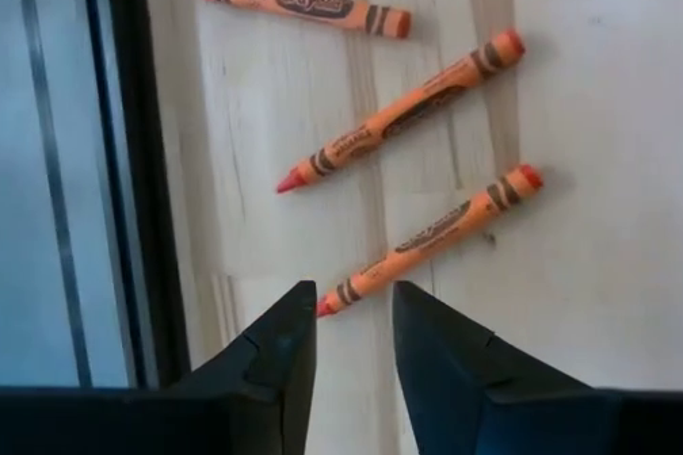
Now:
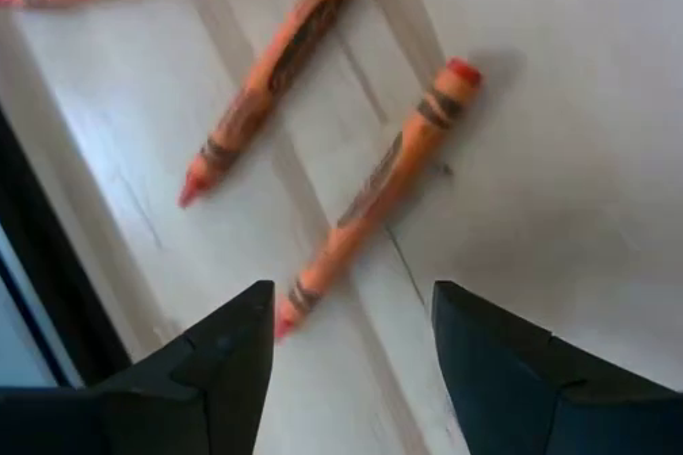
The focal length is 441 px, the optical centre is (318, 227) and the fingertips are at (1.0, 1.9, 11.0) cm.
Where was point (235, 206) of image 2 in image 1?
[319, 206]
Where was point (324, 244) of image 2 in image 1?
[379, 259]
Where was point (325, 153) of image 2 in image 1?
[404, 193]
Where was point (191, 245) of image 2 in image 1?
[271, 222]
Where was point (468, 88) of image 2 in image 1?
[529, 188]
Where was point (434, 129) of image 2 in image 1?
[494, 208]
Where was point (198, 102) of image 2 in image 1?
[319, 121]
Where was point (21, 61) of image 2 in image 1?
[185, 34]
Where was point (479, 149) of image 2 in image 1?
[520, 233]
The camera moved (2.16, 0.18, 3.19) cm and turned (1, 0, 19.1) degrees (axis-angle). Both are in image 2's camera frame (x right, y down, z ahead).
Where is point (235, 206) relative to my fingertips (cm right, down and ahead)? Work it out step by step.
Match in image 1: (319, 206)
Lens distortion: small
Corrected for the turn = (319, 206) rotated by (-1, 0, -19.1) degrees = (313, 214)
Parallax in x = 313 − 235 = 78 px
Pixels from centre = 313 − 318 = -5 px
Depth = (focal length × move right − pixels from centre × move ahead) / parallax = (441 × 2.16 − (-5) × 3.19) / 78 = (952.56 − (-15.95)) / 78 = 968.51 / 78 = 12.4 cm
Right of the camera = (x − centre x) × depth / focal length = (235 − 318) × 12.4 / 441 = -2.3 cm
Down from the camera = (y − centre y) × depth / focal length = (206 − 227) × 12.4 / 441 = -0.6 cm
From the fingertips = (right, down, depth) − fingertips = (-2.3, -0.6, 12.4) − (1.0, 1.9, 11.0) = (-3.3, -2.5, 1.4) cm
Between the fingers? no
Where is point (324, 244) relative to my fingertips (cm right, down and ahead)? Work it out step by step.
Match in image 1: (379, 259)
Lens distortion: small
Corrected for the turn = (379, 259) rotated by (-1, 0, -19.1) degrees = (387, 245)
Parallax in x = 387 − 324 = 63 px
Pixels from centre = 387 − 318 = 69 px
Depth = (focal length × move right − pixels from centre × move ahead) / parallax = (441 × 2.16 − 69 × 3.19) / 63 = (952.56 − 220.11) / 63 = 732.45 / 63 = 11.6 cm
Right of the camera = (x − centre x) × depth / focal length = (324 − 318) × 11.6 / 441 = 0.2 cm
Down from the camera = (y − centre y) × depth / focal length = (244 − 227) × 11.6 / 441 = 0.4 cm
From the fingertips = (right, down, depth) − fingertips = (0.2, 0.4, 11.6) − (1.0, 1.9, 11.0) = (-0.8, -1.5, 0.6) cm
Between the fingers? maybe
